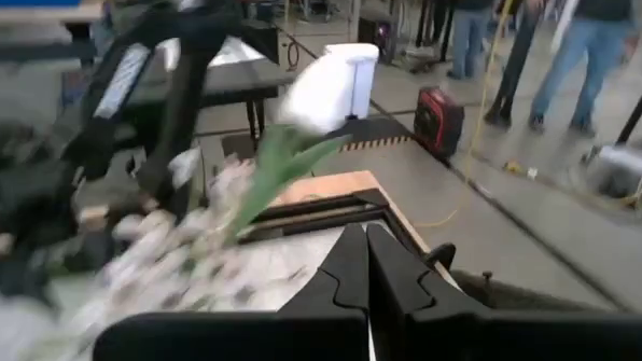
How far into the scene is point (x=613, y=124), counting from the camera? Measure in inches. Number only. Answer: 120.3
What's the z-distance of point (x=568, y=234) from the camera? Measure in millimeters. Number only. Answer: 1959
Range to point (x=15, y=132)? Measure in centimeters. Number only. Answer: 37.5
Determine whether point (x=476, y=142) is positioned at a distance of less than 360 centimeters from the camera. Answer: yes
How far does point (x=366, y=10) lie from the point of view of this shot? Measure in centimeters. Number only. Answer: 456.3
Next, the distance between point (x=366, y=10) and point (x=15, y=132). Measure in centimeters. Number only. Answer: 481.7
